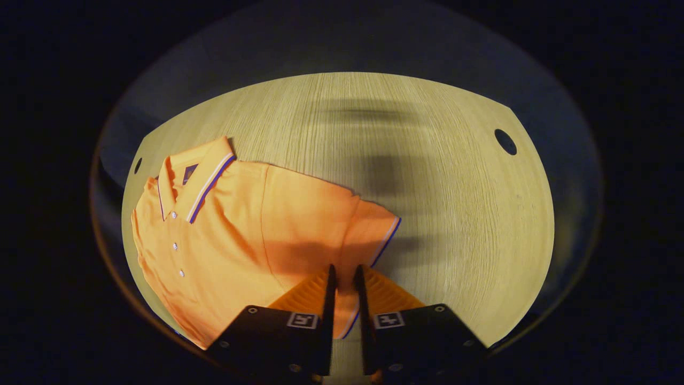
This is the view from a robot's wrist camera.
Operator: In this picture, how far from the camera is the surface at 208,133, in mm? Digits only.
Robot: 181
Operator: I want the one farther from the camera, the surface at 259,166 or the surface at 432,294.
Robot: surface at 259,166
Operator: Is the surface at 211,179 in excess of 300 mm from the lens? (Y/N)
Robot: N
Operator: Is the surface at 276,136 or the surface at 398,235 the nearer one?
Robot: surface at 398,235
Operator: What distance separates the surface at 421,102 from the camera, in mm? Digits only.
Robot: 183
